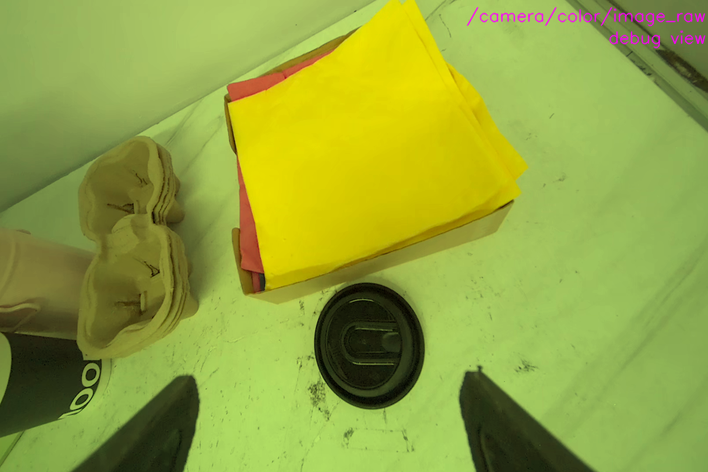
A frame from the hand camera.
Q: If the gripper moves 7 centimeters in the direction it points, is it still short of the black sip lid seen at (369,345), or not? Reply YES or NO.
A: YES.
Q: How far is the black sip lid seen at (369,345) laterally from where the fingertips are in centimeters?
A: Probably 3.6 centimeters right.
